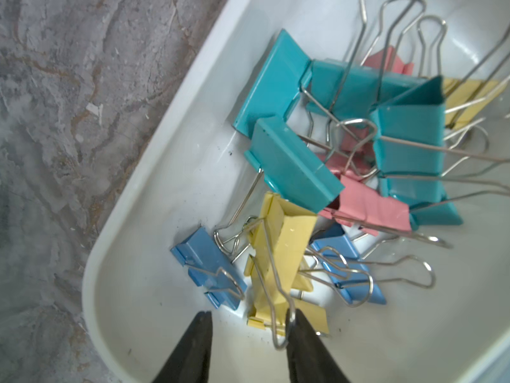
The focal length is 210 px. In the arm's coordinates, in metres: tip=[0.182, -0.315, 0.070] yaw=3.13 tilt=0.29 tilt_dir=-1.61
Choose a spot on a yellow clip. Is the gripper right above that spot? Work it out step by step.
Yellow clip: pixel (282, 251)
Where the gripper would land: (248, 270)
Gap right in the picture ≈ 0.017 m
Gap up in the picture ≈ 0.022 m
Picture right, in the arm's axes = (cos(yaw), sin(yaw)) = (cos(3.13), sin(3.13)) = (-1.000, 0.012)
Picture up, in the arm's axes = (-sin(yaw), cos(yaw)) = (-0.012, -1.000)
Move = gap right × picture right + gap up × picture up = 0.017 × (-1.000, 0.012) + 0.022 × (-0.012, -1.000) = (-0.017, -0.022) m
New position = tip + move = (0.182, -0.315) + (-0.017, -0.022) = (0.165, -0.337) m
Length of the move = √((-0.017)² + (-0.022)²) = 0.028 m
Lined up (within 0.02 m)? 0.028 ≥ 0.02, so no
